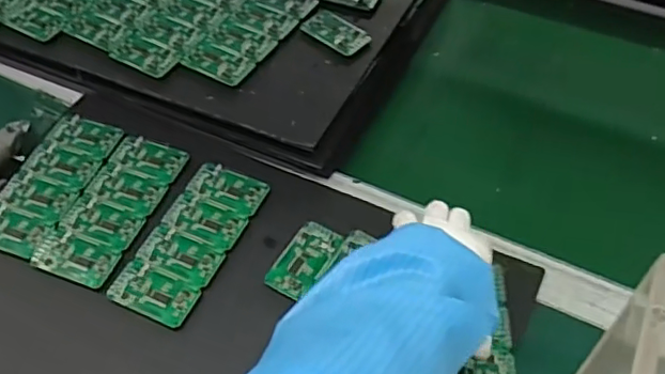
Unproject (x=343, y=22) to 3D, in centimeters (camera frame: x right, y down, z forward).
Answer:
(1.3, -18.3, 71.5)

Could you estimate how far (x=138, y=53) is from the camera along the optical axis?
69.1 cm

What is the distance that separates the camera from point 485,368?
0.50m

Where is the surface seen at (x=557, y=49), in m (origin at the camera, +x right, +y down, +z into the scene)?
(0.267, -0.163, 0.762)

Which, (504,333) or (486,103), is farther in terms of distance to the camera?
(486,103)

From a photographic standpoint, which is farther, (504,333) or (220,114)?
(220,114)

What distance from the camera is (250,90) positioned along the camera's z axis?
0.66 meters

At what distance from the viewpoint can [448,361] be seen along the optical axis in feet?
1.15

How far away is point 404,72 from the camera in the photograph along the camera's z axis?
29.15 inches

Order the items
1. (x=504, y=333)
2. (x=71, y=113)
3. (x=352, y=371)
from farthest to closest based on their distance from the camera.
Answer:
(x=71, y=113) → (x=504, y=333) → (x=352, y=371)

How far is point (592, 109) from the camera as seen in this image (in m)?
0.71

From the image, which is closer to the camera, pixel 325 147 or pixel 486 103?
pixel 325 147

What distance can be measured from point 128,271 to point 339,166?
0.744ft

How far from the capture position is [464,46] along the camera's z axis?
776mm

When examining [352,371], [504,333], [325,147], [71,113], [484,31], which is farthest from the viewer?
[484,31]

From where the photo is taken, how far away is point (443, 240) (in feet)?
1.34

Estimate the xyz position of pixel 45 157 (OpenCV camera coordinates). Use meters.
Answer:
(-0.291, -0.030, 0.651)

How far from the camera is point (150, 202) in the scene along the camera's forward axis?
61.6 cm

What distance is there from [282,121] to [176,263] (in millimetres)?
171

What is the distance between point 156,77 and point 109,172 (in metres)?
0.11

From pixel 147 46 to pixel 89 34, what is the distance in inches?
2.97

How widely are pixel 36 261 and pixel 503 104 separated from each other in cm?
50.7

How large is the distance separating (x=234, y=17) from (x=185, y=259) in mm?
302
